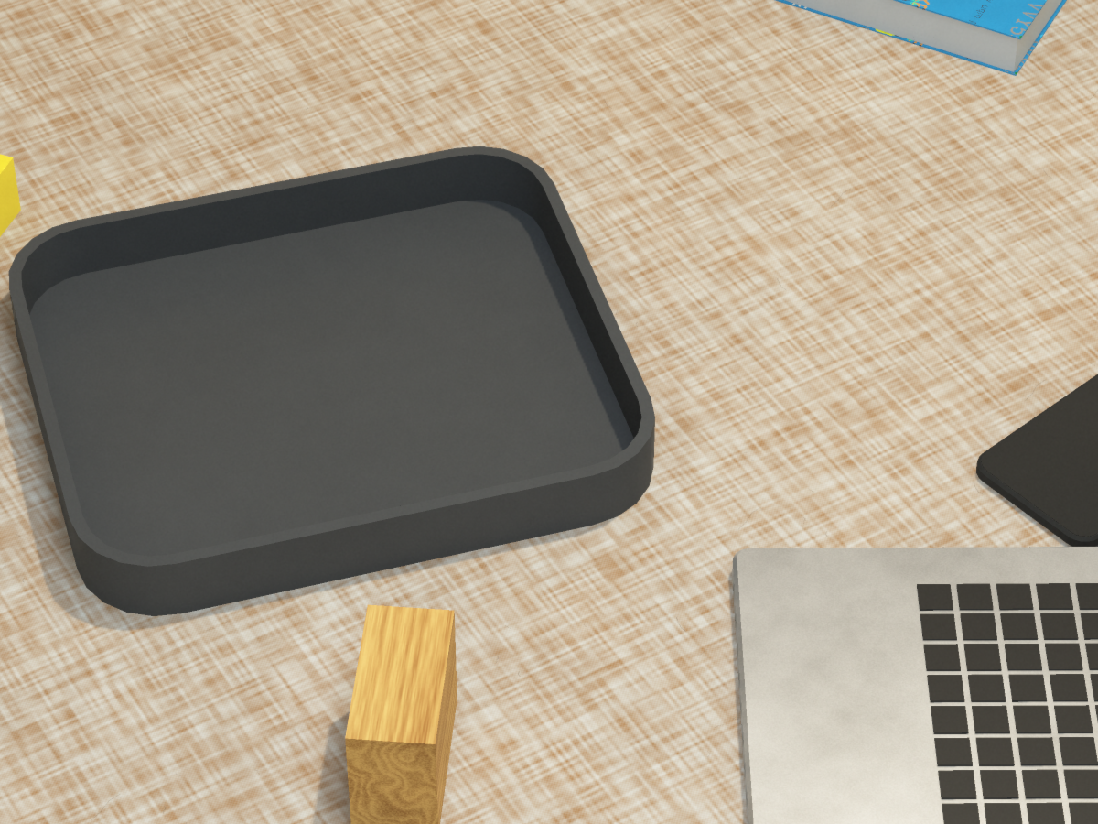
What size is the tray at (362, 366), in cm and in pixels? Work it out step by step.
Actual span ≈ 29.3 cm
Edges: (42, 435), (611, 313)
Span in the image = √((611 − 42)² + (435 − 313)²) = 582 px
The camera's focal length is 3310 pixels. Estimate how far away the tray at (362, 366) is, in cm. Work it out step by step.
Depth = focal length × actual span / span in the image = 3310 × 29.3 / 582 = 166.6 cm
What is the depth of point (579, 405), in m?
1.685
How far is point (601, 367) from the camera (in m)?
1.705
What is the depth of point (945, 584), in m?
1.584
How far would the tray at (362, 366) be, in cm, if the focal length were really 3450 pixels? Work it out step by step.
Depth = focal length × actual span / span in the image = 3450 × 29.3 / 582 = 173.7 cm
